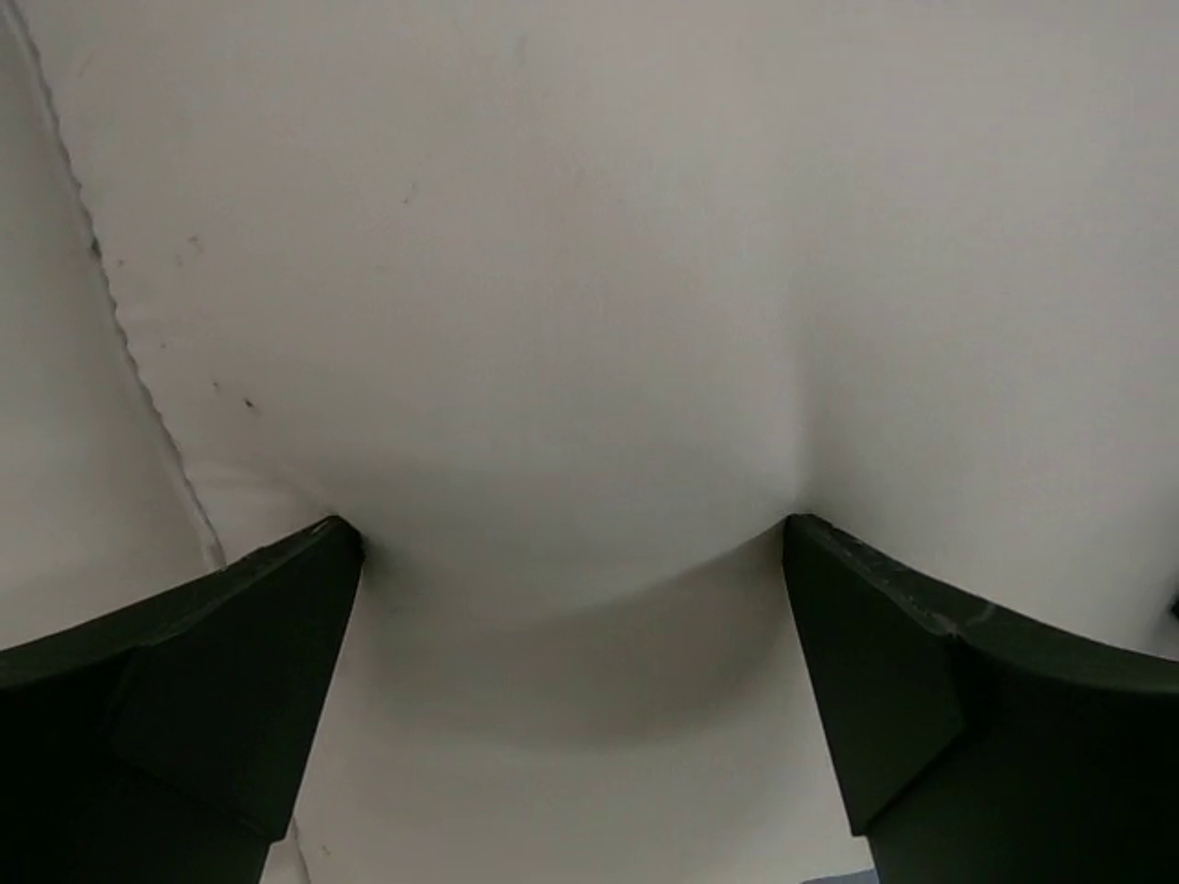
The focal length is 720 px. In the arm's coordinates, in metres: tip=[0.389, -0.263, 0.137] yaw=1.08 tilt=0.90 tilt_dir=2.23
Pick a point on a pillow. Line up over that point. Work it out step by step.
Pillow: at (590, 279)
Spot straight below the gripper: (566, 530)
Offset right in the image ≈ -0.004 m
Offset up in the image ≈ 0.049 m
Image right, in the arm's axes = (cos(yaw), sin(yaw)) = (cos(1.08), sin(1.08)) = (0.471, 0.882)
Image up, in the arm's axes = (-sin(yaw), cos(yaw)) = (-0.882, 0.471)
Move = offset right · image right + offset up · image up = -0.004 · (0.471, 0.882) + 0.049 · (-0.882, 0.471) = (-0.045, 0.020) m
New position = tip + move = (0.389, -0.263) + (-0.045, 0.020) = (0.344, -0.243) m
Distance to move = √((-0.045)² + 0.020²) = 0.049 m
Lined up to begin with (within 0.02 m)? 0.049 ≥ 0.02, so no
